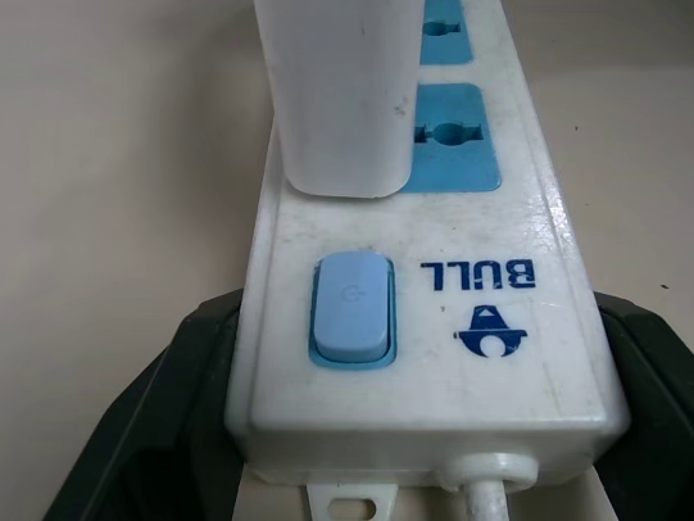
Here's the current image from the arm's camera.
Along the camera's viewing axis, the white charger at <338, 72> is 7.5 centimeters out.
Along the camera's viewing axis, the surface at <67, 248> is 13.0 centimeters out.
Along the camera's viewing axis, the surface at <136, 180> is 14.4 centimeters out.
Along the camera's viewing axis, the surface at <284, 390> is 7.3 centimeters out.
Along the camera's viewing axis, the surface at <411, 114> is 8.5 centimeters out.
Along the camera's viewing axis, the surface at <456, 367> is 7.4 centimeters out.
Measured from the camera, the farther of the surface at <304, 12> and the surface at <187, 181> is the surface at <187, 181>.
The distance separating the white charger at <338, 72> and the surface at <456, 367> is roughly 4.7 centimeters.
